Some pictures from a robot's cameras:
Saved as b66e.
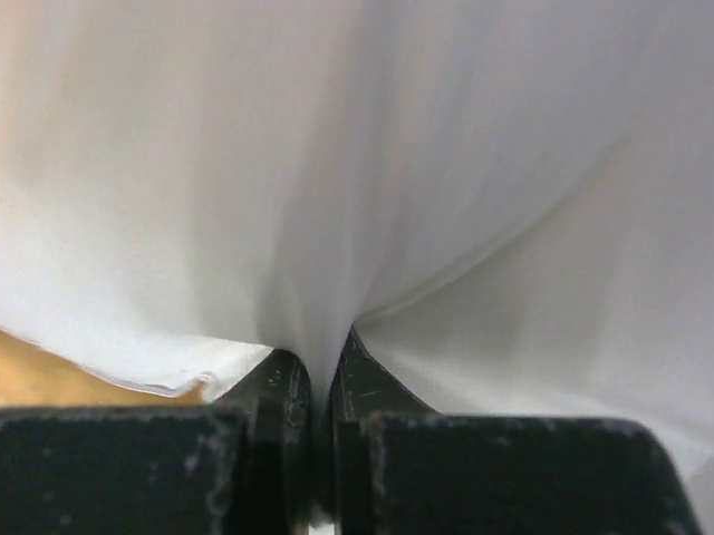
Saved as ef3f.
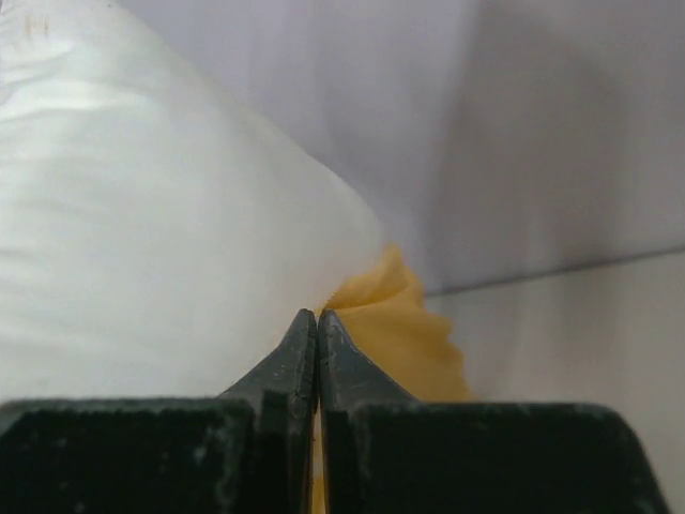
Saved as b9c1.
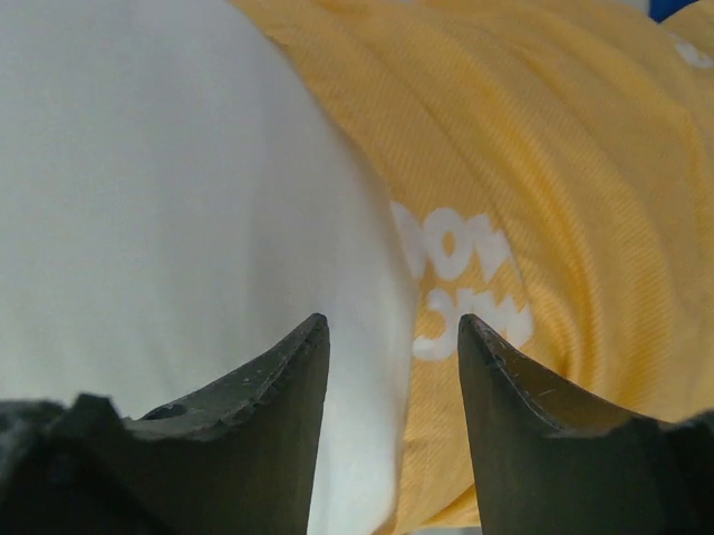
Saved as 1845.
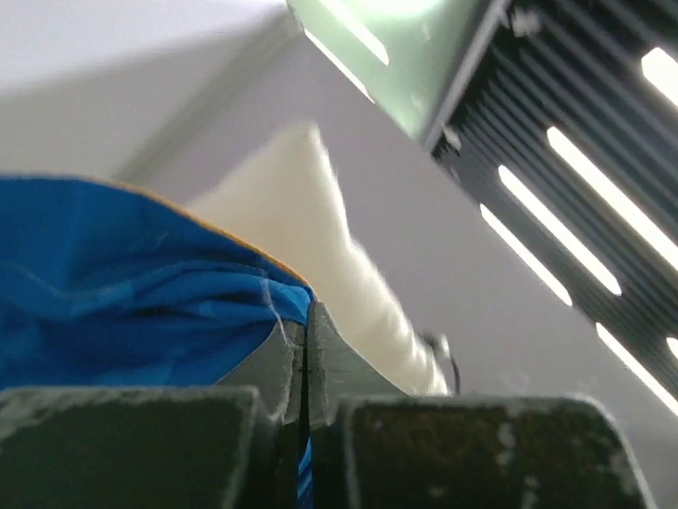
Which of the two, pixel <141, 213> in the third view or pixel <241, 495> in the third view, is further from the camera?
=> pixel <141, 213> in the third view
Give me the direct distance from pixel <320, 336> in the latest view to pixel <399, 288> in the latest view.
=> 26.5 in
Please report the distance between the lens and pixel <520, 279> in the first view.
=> 7.4 in
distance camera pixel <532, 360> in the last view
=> 29.2 in
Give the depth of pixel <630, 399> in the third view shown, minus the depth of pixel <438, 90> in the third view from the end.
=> -14.7 in
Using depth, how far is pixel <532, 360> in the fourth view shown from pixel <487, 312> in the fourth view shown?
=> 3.9 in
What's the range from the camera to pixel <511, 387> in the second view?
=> 29.0 in
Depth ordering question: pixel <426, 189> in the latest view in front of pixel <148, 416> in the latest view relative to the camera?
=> no
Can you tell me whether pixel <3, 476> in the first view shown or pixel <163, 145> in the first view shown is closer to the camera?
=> pixel <3, 476> in the first view shown
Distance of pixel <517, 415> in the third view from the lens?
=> 2.9 in
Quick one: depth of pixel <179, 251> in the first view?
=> 6.7 in
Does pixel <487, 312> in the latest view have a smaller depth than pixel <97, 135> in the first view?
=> no
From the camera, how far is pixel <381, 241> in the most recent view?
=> 30.9 in
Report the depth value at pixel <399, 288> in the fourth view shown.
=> 30.4 in
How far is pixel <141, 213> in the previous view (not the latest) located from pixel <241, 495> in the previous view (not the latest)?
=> 6.9 in
